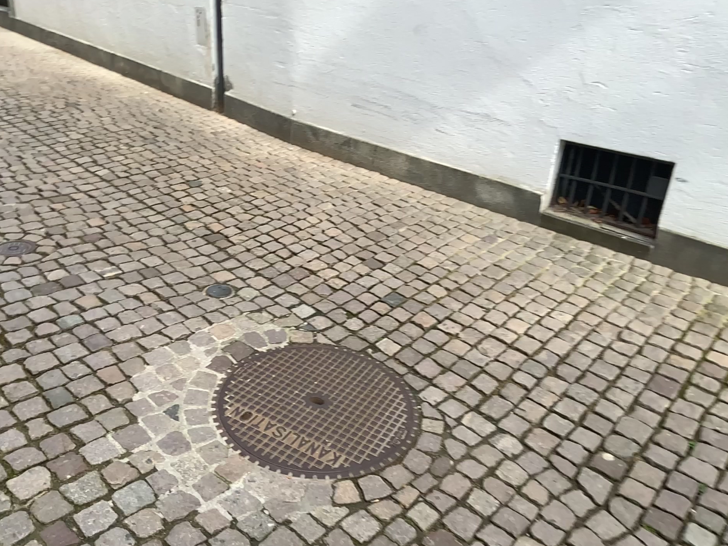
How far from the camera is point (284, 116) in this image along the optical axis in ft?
15.5

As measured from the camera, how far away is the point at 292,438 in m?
2.03

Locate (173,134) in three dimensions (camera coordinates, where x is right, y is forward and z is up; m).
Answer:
(-1.48, 4.78, 1.08)

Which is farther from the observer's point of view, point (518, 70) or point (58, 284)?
point (518, 70)

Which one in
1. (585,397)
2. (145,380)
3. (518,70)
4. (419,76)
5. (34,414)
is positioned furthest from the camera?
(419,76)

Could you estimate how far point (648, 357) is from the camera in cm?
256

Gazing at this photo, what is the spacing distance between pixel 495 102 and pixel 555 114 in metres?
0.38

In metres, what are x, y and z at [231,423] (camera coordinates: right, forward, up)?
(-0.44, 2.05, -0.50)

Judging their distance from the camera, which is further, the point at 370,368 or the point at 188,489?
the point at 370,368

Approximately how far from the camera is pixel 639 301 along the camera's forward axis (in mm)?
2923

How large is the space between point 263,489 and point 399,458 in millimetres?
457

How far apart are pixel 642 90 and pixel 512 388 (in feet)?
5.63

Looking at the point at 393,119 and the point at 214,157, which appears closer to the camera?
the point at 393,119

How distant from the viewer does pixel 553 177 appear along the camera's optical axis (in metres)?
3.49

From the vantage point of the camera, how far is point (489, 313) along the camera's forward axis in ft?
9.21

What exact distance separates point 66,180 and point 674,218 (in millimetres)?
3476

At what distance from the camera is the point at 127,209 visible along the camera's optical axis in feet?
11.4

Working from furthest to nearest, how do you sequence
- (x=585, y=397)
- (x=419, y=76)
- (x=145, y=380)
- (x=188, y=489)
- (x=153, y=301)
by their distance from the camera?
(x=419, y=76) → (x=153, y=301) → (x=585, y=397) → (x=145, y=380) → (x=188, y=489)

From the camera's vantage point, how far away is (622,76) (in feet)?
10.2

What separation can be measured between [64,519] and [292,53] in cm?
368

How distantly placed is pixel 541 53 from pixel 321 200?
58.8 inches

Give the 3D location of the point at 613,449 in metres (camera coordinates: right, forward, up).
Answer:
(0.85, 2.11, -0.60)

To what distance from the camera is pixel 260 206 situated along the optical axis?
3.66m
